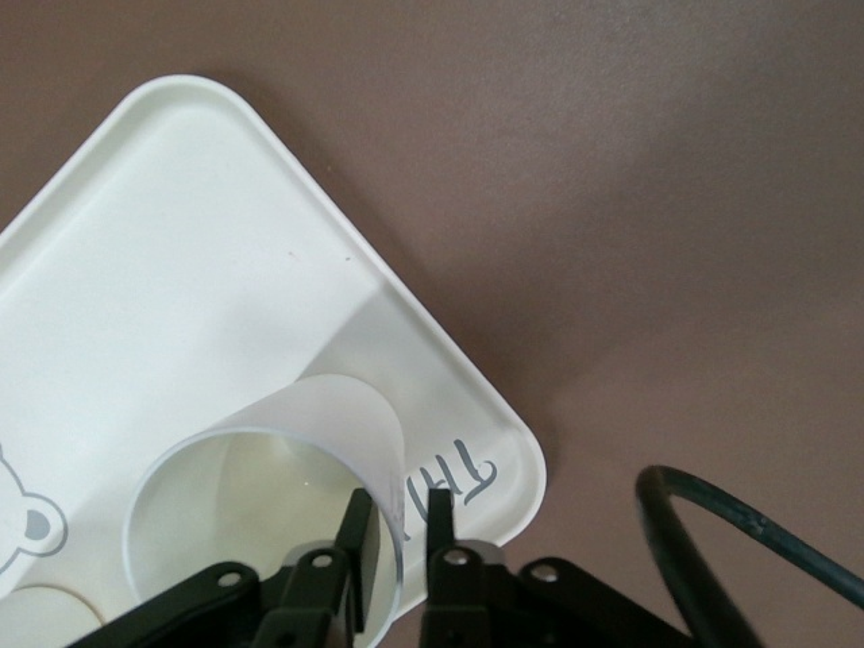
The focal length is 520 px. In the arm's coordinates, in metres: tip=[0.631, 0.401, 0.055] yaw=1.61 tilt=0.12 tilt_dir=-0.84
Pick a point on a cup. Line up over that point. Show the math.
Cup: pixel (253, 489)
Where the gripper would land: (400, 516)
Gap right in the image ≈ -0.061 m
Gap up in the image ≈ -0.009 m, ignoring height (the point only appears above the landing spot because of the viewpoint)
Image right, in the arm's axes = (cos(yaw), sin(yaw)) = (cos(1.61), sin(1.61)) = (-0.039, 0.999)
Image up, in the arm's axes = (-sin(yaw), cos(yaw)) = (-0.999, -0.039)
Move = gap right * image right + gap up * image up = -0.061 * (-0.039, 0.999) + (-0.009) * (-0.999, -0.039) = (0.011, -0.061) m
Target = tip + move = (0.631, 0.401) + (0.011, -0.061) = (0.642, 0.340) m
Length of the move = sqrt(0.011^2 + (-0.061)^2) = 0.062 m
Lined up to begin with (within 0.02 m)? 0.062 >= 0.02, so no
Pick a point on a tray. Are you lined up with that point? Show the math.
Tray: pixel (184, 276)
Where the gripper would land: (400, 516)
Gap right in the image ≈ -0.093 m
Gap up in the image ≈ 0.071 m
Image right, in the arm's axes = (cos(yaw), sin(yaw)) = (cos(1.61), sin(1.61)) = (-0.039, 0.999)
Image up, in the arm's axes = (-sin(yaw), cos(yaw)) = (-0.999, -0.039)
Move = gap right * image right + gap up * image up = -0.093 * (-0.039, 0.999) + 0.071 * (-0.999, -0.039) = (-0.067, -0.096) m
Target = tip + move = (0.631, 0.401) + (-0.067, -0.096) = (0.564, 0.305) m
Length of the move = sqrt((-0.067)^2 + (-0.096)^2) = 0.117 m
Lined up (within 0.02 m)? 0.117 >= 0.02, so no
